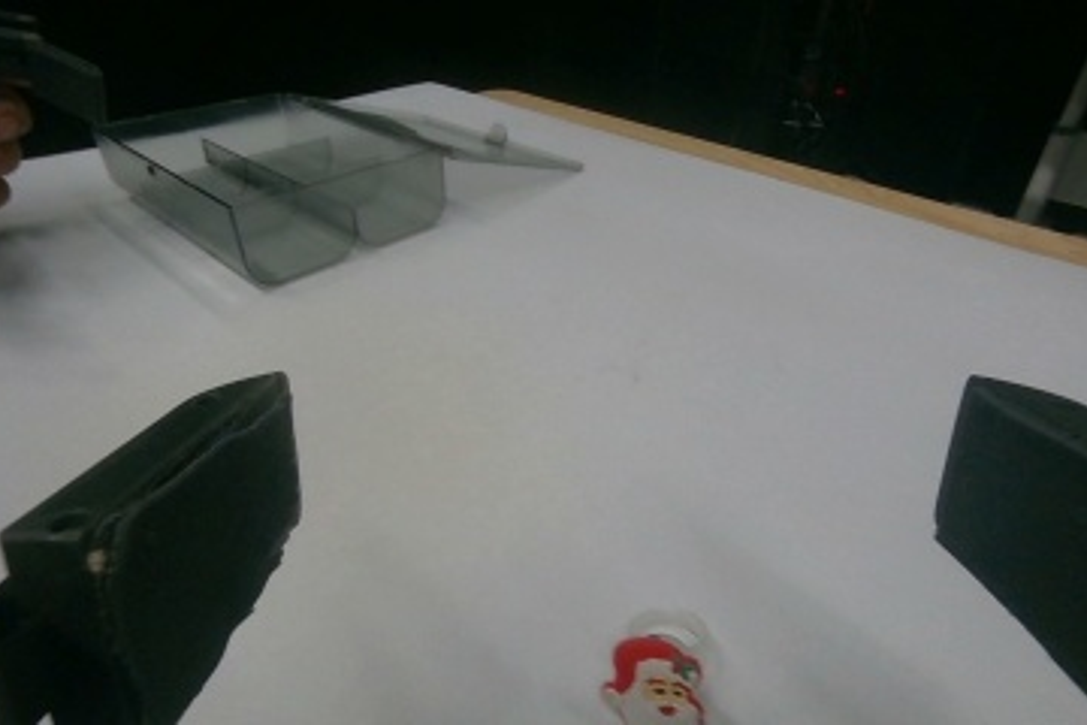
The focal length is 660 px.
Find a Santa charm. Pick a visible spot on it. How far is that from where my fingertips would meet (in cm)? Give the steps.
Where the fingertips would meet: at (600, 400), depth ~ 11.2 cm
Santa charm: at (653, 687), depth ~ 14.4 cm
Ahead = object depth - fingertip depth = 14.4 - 11.2 = 3.2 cm
Right of the fingertips ~ 1.4 cm
Down from the fingertips ~ 6.5 cm
Distance = sqrt(ahead**2 + right**2 + down**2) = sqrt(3.2**2 + 1.4**2 + 6.5**2) = 7.4 cm
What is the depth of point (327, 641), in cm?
17.0
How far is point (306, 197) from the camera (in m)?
0.312
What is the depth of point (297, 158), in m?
0.427
